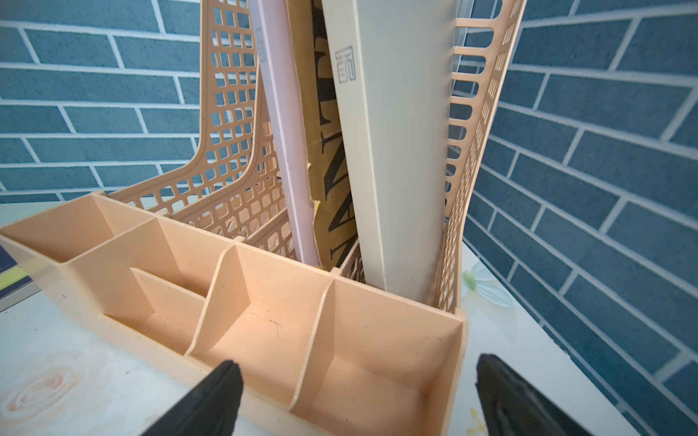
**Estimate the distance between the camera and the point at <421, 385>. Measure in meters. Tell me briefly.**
Approximately 0.182 m.

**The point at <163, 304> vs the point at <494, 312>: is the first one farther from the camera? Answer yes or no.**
No.

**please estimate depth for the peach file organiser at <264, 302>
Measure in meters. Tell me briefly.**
About 0.208 m from the camera.

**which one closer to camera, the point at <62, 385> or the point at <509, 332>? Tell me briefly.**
Going with the point at <62, 385>.

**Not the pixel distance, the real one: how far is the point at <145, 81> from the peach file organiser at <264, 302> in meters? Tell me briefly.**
About 0.379 m apart.

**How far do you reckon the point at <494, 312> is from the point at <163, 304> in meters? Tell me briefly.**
About 0.330 m, straight-line.

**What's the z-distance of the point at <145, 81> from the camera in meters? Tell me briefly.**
About 0.371 m from the camera.

